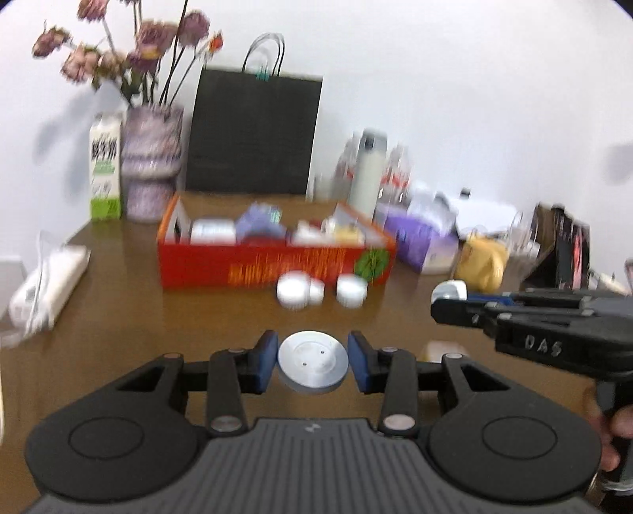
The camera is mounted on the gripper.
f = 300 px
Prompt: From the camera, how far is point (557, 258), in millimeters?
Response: 469 mm from the camera.

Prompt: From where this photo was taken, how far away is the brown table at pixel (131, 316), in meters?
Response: Maybe 0.276 m.

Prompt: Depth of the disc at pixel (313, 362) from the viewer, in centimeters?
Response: 13.4 cm.

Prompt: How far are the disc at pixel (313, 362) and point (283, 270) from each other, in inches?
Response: approx 9.5 in

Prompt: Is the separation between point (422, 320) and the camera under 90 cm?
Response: yes

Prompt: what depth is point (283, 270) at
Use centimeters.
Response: Its depth is about 37.1 cm.

